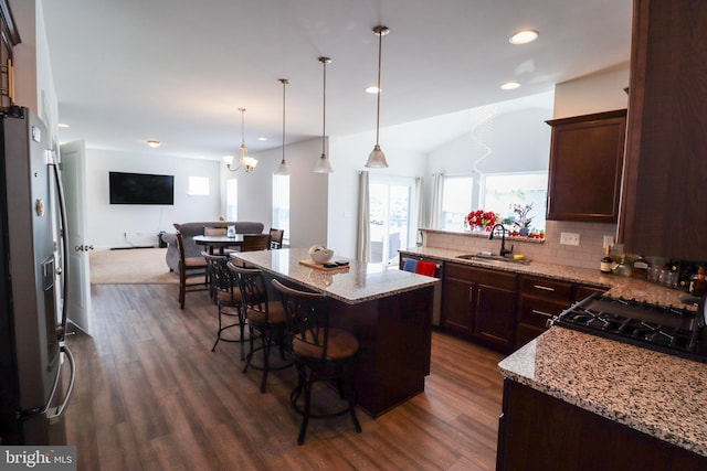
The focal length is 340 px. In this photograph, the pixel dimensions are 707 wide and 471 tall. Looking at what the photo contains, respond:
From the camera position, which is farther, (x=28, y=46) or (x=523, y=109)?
(x=523, y=109)

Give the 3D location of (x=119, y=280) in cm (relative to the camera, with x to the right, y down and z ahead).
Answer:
(-401, 78, 582)

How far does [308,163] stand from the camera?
6.79 m

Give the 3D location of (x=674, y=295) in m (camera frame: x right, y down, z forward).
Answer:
(2.10, 0.39, 2.22)

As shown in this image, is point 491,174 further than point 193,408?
Yes

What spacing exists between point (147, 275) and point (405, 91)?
18.3 ft

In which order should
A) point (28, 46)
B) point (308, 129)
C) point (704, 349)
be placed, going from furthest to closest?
point (308, 129) → point (28, 46) → point (704, 349)

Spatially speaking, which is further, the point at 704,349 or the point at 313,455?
the point at 313,455

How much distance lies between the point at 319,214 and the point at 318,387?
4.21 m

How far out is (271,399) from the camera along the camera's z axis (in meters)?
2.50

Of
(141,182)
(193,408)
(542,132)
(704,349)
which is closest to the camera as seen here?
(704,349)

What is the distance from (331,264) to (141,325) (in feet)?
8.31

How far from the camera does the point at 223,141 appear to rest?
728 centimetres

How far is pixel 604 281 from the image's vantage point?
2607 mm

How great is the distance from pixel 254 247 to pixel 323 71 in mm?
2696

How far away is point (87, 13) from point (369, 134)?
4.95 m

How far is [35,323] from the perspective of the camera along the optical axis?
132 centimetres

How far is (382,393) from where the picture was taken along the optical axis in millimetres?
2355

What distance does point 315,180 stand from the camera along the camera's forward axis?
661cm

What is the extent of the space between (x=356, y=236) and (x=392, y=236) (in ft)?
4.50

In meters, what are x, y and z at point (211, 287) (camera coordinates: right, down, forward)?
(-1.98, 0.72, 4.73)

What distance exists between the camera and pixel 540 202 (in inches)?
279

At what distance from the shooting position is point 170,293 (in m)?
5.16
